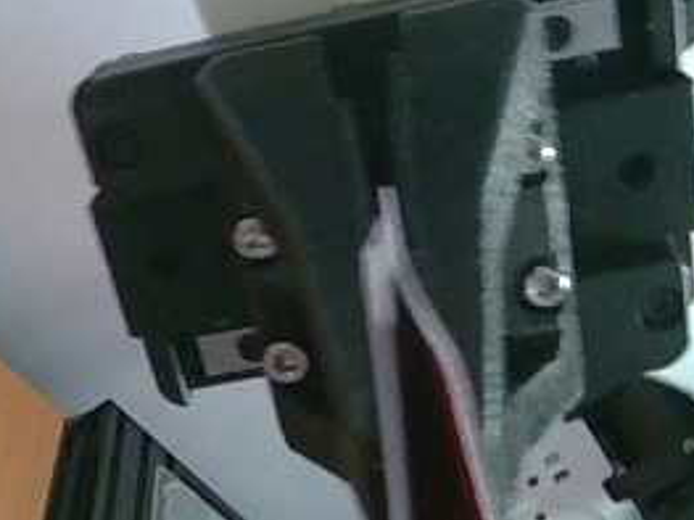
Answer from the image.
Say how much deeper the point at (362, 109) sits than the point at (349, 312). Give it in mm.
37 mm
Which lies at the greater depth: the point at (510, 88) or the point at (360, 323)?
the point at (510, 88)
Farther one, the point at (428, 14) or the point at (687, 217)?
the point at (687, 217)
